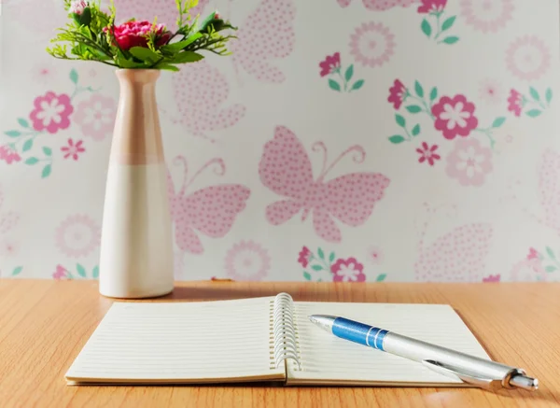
For my lab report, what is the width of the pen clip in meters? 0.005 meters
Sanity check: how long is the pen clip really in meters? 0.042 meters
How long do you think the vase at pixel (x=136, y=198) is in meters? 0.146 meters
Between the vase at pixel (x=136, y=198) and the notebook page at pixel (x=180, y=344), which is nearer the lens? The notebook page
Give your best guess for how wide the pen at pixel (x=428, y=354) is. Use meters. 0.011 meters
